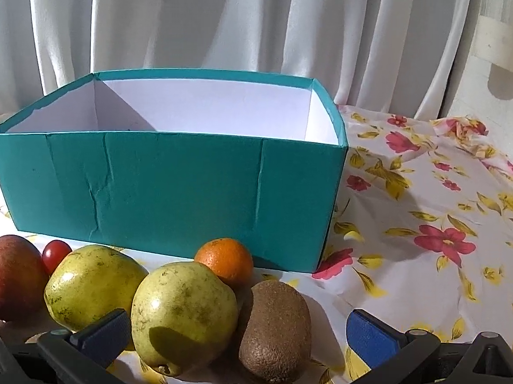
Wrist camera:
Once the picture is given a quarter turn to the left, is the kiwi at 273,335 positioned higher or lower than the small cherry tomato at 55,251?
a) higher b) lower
a) higher
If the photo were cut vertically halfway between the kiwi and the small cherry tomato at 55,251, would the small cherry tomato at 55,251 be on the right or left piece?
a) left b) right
a) left
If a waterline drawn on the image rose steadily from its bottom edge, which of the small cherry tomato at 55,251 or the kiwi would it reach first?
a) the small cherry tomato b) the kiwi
b) the kiwi
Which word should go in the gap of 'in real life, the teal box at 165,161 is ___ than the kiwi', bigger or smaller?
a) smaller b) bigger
b) bigger
